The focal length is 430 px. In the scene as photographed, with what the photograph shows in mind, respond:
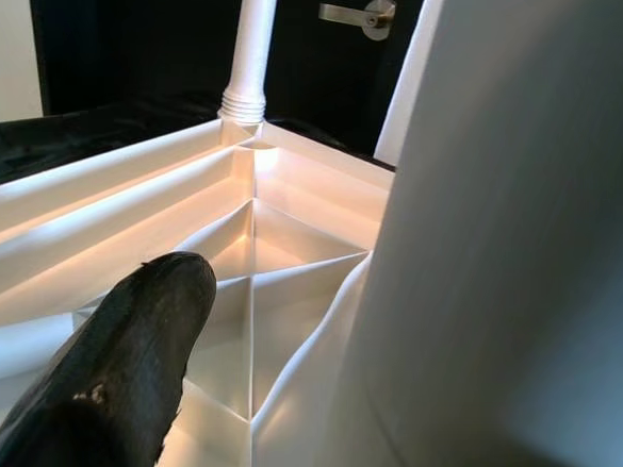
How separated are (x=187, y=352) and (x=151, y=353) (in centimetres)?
1.2

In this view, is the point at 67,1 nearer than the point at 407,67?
No

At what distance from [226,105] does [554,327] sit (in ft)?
1.57

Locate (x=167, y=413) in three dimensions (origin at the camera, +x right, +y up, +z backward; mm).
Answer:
(-24, -30, -71)

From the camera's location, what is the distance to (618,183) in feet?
0.17

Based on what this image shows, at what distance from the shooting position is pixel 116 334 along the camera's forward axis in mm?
65

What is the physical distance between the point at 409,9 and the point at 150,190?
17.83 inches

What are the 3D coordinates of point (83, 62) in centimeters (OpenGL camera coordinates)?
(-45.5, 34.2, -82.9)

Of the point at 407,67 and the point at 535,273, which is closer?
the point at 535,273

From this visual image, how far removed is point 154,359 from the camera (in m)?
0.07

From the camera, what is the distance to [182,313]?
80 mm

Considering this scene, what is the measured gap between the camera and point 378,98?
621 millimetres

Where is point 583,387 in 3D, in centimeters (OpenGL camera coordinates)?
(3.6, -2.0, -5.7)

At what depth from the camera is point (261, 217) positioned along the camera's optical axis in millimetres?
312

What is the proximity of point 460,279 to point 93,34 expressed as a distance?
95.1 centimetres

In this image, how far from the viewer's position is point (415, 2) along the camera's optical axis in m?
0.56

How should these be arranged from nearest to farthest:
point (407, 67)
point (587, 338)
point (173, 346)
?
1. point (587, 338)
2. point (173, 346)
3. point (407, 67)

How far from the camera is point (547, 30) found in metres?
0.09

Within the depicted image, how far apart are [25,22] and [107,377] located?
0.98 m

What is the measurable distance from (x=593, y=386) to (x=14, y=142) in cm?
46.4

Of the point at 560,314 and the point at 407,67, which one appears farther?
the point at 407,67

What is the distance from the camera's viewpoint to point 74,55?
831 mm

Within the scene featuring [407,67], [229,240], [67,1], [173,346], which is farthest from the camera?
[67,1]
